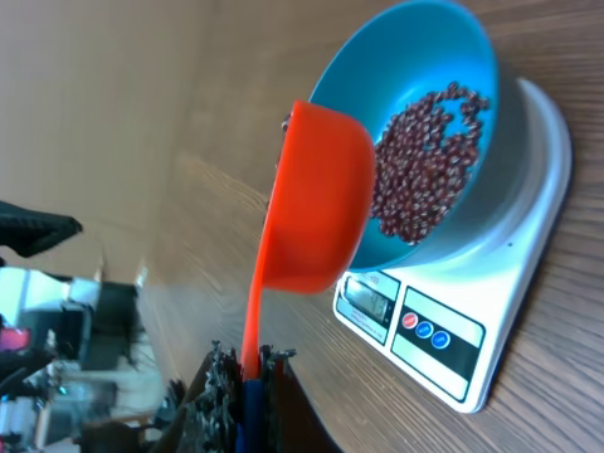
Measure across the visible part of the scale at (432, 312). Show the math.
Real size ≈ 18.6 cm
Edges: (394, 363), (571, 145)
Size in the image = √((571 − 394)² + (363 − 145)²) = 281 px
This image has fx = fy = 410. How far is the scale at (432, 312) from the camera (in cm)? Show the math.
Distance from the camera = focal length × real size / size in the image = 410 × 18.6 / 281 = 27.1 cm
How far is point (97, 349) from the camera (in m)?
3.027
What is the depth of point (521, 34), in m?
0.286
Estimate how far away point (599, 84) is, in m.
0.239
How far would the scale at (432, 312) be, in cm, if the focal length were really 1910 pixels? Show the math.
Distance from the camera = focal length × real size / size in the image = 1910 × 18.6 / 281 = 126.4 cm
